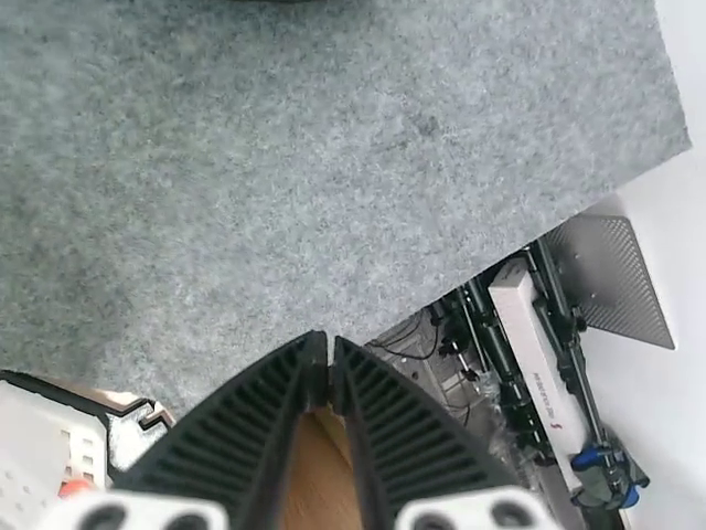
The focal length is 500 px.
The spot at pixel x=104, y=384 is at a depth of 10 inches.
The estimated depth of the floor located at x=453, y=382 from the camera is 50 inches.
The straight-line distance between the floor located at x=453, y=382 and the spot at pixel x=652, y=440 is 18 inches.
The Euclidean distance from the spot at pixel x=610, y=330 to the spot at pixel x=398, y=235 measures 36 inches.
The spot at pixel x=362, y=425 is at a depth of 4 inches.
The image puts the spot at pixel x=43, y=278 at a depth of 9 inches.
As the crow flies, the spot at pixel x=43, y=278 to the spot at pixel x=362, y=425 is 8 inches.
